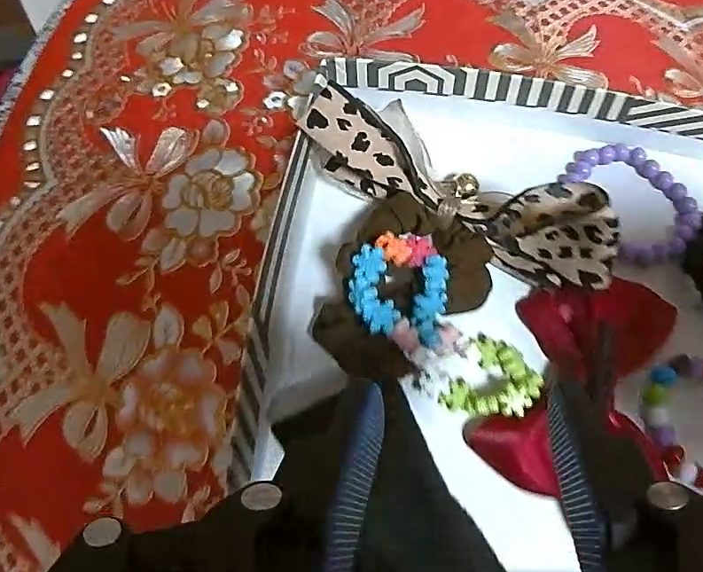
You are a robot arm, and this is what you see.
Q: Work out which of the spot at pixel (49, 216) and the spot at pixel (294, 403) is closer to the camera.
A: The spot at pixel (294, 403), I think.
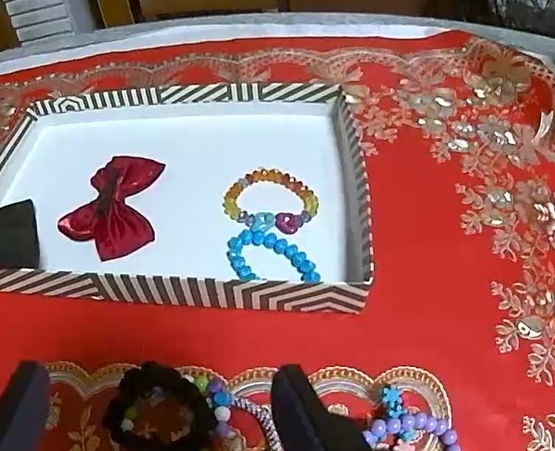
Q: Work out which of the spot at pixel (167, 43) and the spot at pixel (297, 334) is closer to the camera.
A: The spot at pixel (297, 334), I think.
